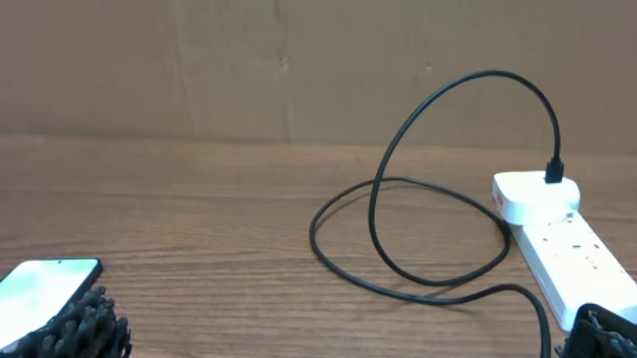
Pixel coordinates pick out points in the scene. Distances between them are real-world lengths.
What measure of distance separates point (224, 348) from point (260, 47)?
1.308 feet

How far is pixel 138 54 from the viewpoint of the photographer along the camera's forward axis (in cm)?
63.8

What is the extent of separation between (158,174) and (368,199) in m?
0.272

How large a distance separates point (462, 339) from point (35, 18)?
0.682 meters

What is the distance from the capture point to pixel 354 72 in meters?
0.590

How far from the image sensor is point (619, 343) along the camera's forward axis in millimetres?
77

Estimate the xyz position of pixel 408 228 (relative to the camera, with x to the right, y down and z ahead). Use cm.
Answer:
(9.1, 4.9, 44.8)

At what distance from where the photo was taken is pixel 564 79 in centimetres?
54.0

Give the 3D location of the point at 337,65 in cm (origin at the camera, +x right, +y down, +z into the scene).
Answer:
(2.7, -15.0, 59.0)

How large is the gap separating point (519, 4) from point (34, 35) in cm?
65.8

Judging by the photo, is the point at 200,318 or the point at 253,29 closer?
the point at 200,318

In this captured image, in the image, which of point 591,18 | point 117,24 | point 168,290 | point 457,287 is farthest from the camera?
point 117,24

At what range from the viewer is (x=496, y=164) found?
21.88 inches

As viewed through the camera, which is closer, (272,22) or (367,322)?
(367,322)

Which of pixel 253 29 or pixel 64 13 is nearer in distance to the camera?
pixel 253 29

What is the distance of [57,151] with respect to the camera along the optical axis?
26.35 inches

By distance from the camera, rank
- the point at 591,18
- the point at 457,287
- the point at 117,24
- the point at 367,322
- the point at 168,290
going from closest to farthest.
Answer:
the point at 367,322 → the point at 457,287 → the point at 168,290 → the point at 591,18 → the point at 117,24

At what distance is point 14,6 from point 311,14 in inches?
16.48

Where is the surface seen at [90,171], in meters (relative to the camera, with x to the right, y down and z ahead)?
(-0.293, -0.011, 0.606)

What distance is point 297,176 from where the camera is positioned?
557mm

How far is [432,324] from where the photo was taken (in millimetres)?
336

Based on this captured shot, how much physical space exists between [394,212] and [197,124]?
34.5 cm

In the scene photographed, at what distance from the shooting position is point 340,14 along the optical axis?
21.99 inches
